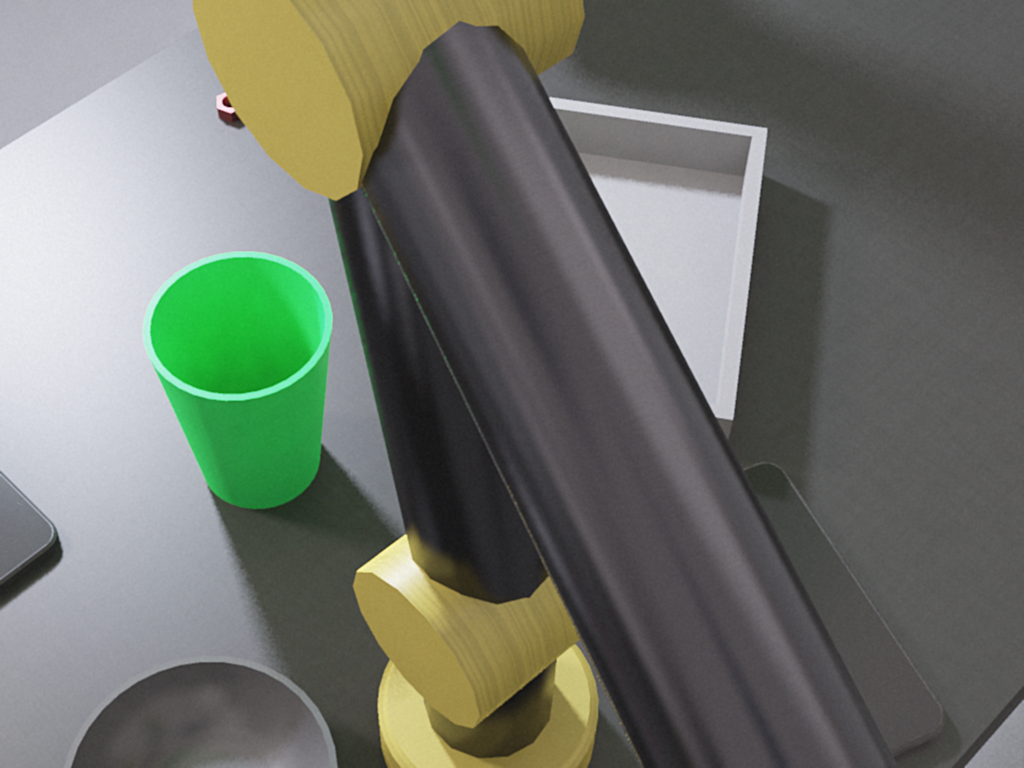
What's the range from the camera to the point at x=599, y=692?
788 mm or so.

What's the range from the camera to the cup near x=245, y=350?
837 mm or so.

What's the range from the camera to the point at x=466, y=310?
431 mm or so.

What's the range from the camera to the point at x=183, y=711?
764 mm or so.

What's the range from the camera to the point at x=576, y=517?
416 mm or so.

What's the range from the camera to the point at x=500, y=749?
724 mm or so.

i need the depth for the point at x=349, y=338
The depth is 904 mm.

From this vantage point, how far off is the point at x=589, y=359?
I'd say 420 mm.

